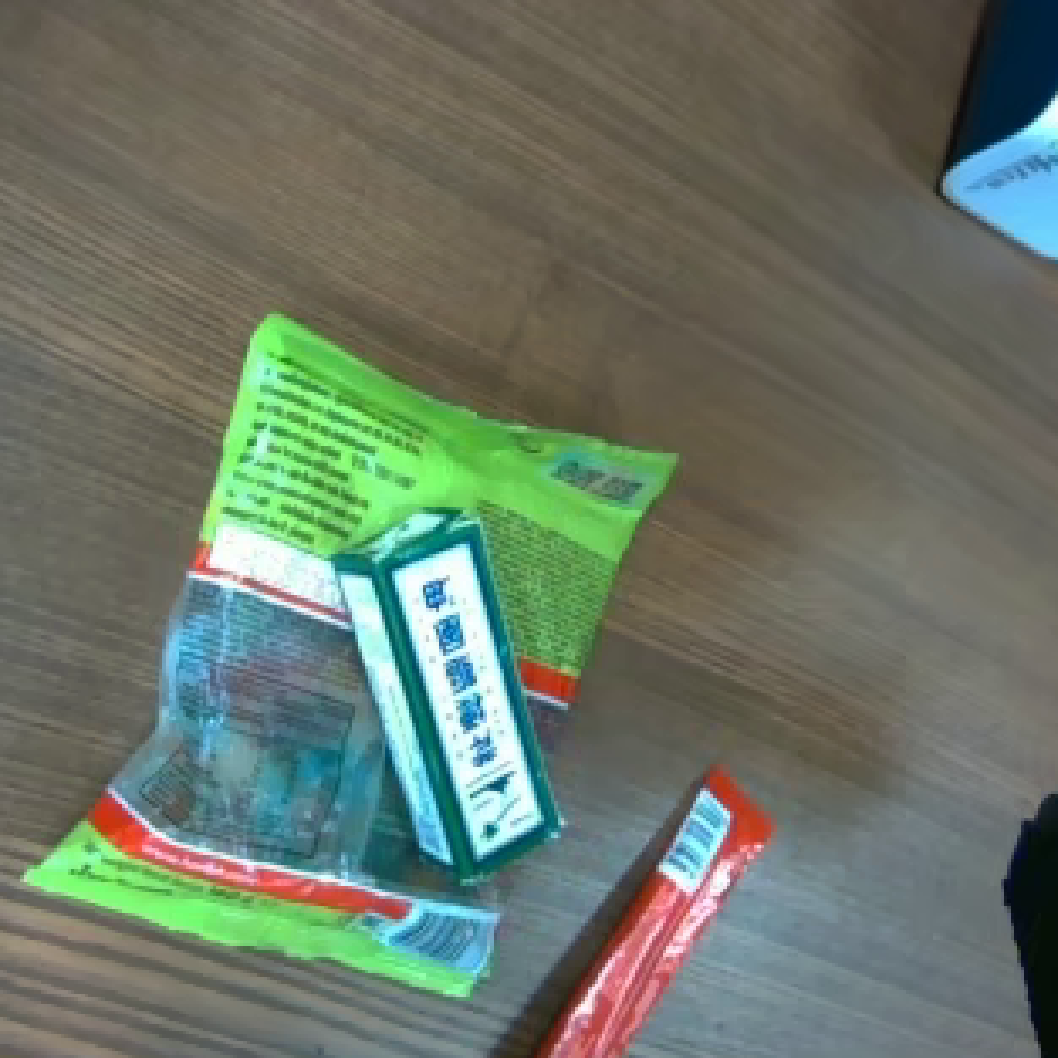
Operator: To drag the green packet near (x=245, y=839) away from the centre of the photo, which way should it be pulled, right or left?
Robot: left
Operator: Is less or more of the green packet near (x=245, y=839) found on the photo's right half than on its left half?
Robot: less
